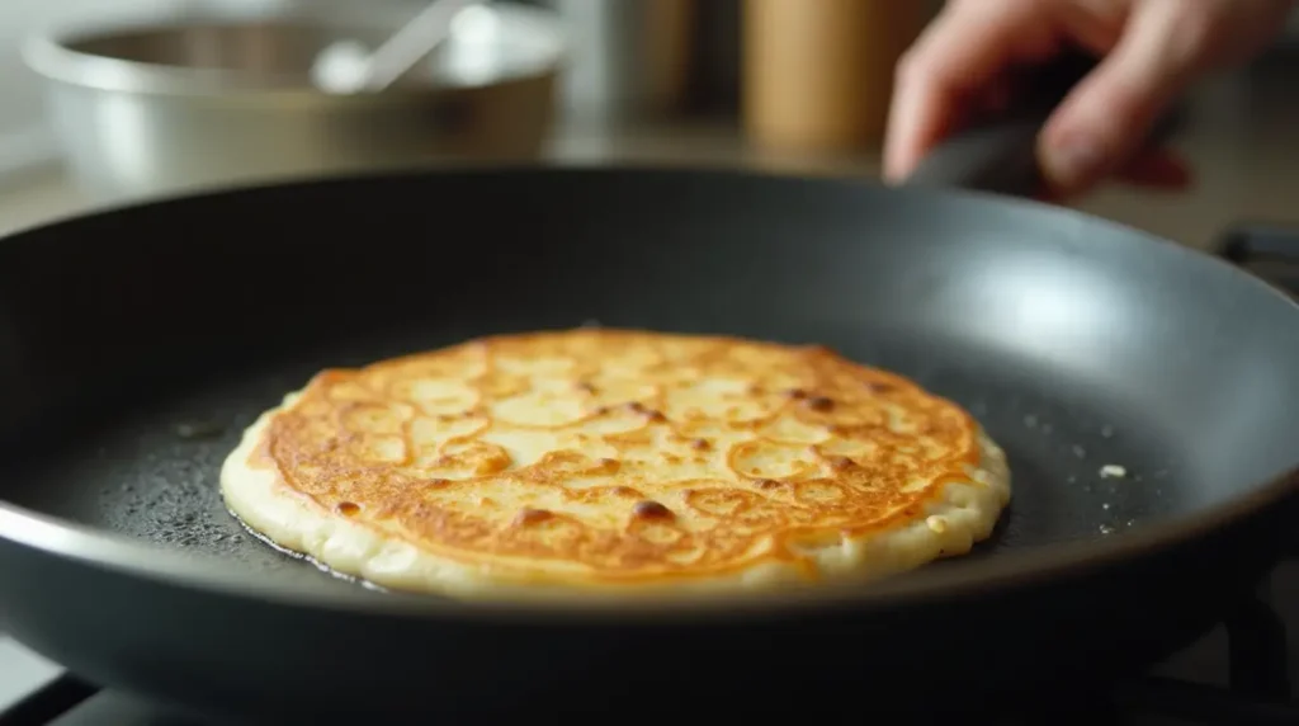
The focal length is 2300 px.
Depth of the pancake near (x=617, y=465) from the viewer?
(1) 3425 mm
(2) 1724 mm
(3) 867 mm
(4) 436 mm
(4)
